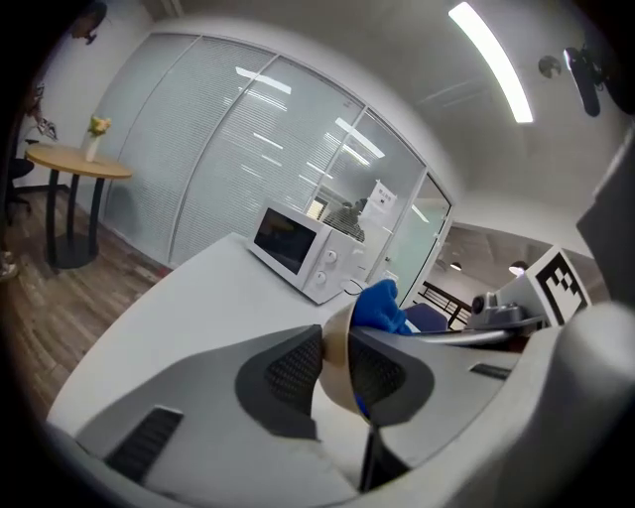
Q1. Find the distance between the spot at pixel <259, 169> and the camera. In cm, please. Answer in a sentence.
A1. The image puts the spot at pixel <259, 169> at a depth of 112.8 cm.

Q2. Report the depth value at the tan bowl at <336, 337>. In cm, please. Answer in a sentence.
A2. The depth at the tan bowl at <336, 337> is 9.9 cm.

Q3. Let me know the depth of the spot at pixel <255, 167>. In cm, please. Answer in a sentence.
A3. The distance from the camera to the spot at pixel <255, 167> comes out to 111.3 cm.

